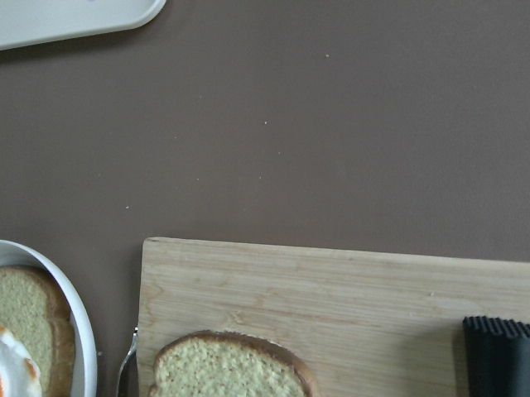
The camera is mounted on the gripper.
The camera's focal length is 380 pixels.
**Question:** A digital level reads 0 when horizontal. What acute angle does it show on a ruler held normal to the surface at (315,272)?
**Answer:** 89°

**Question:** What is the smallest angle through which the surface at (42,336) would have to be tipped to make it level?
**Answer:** 4°

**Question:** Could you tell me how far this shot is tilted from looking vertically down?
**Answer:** 21°

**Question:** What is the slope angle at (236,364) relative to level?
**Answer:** 2°

